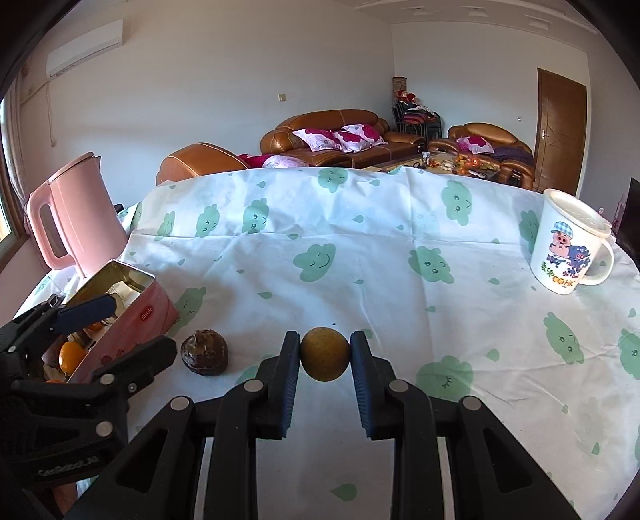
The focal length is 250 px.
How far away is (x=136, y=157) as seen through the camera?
1565mm

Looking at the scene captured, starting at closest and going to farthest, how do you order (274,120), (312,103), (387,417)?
(387,417) < (274,120) < (312,103)

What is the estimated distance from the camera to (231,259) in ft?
0.907

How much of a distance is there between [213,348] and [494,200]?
370mm

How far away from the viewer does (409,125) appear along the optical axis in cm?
319.1

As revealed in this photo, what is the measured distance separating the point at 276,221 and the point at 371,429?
309 mm

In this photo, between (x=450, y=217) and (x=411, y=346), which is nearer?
(x=411, y=346)

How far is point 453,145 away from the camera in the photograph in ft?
8.580

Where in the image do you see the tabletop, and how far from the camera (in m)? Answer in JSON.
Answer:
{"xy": [360, 260], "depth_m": 0.262}

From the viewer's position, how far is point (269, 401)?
0.070 m

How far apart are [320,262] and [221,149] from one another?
4.326 ft

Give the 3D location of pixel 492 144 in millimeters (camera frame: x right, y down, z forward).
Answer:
(2374, -1835, 2468)

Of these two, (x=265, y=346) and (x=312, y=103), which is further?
(x=312, y=103)

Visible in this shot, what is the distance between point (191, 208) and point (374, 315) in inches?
13.94

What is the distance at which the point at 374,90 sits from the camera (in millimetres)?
3091

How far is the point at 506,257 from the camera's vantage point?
9.62 inches

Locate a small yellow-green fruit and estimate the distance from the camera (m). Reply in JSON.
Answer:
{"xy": [324, 354], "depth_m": 0.106}

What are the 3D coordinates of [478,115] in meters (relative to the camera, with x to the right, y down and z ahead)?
(2.454, -2.537, 2.687)

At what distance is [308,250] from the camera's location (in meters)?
0.288
